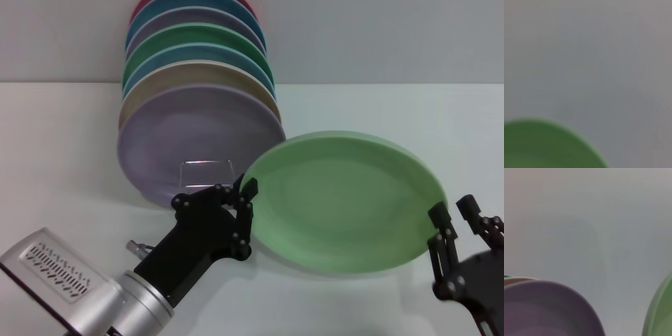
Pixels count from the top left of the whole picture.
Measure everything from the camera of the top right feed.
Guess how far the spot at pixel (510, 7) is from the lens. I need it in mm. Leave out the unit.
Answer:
607
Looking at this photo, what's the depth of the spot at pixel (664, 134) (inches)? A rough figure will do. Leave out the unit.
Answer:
20
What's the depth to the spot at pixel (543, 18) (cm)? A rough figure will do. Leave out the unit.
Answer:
59
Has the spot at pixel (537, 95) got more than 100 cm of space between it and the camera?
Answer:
no
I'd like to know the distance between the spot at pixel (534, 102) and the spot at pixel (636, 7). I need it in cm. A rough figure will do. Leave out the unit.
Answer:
28
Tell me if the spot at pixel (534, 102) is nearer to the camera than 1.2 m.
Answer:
yes
